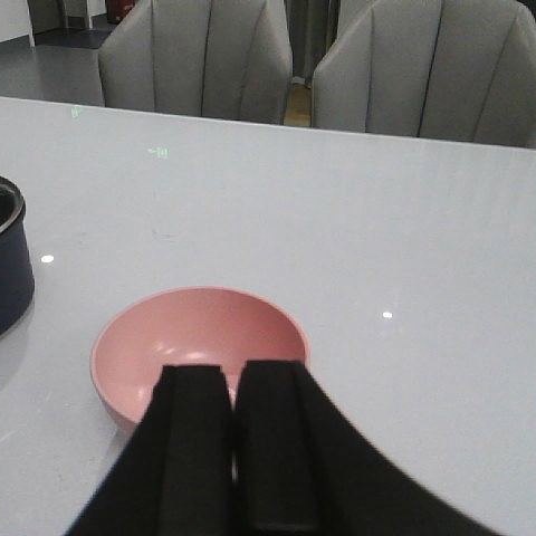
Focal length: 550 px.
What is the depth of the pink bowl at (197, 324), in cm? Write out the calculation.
True size ≈ 14.2 cm
Edges: (93, 379), (289, 316)
Size in pixels = sqrt((289 - 93)^2 + (379 - 316)^2) = 206 px
Depth = focal length * true size / size in pixels = 550 * 14.2 / 206 = 37.9 cm
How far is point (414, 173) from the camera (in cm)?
72.3
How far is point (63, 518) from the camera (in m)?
0.310
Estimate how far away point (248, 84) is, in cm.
122.2
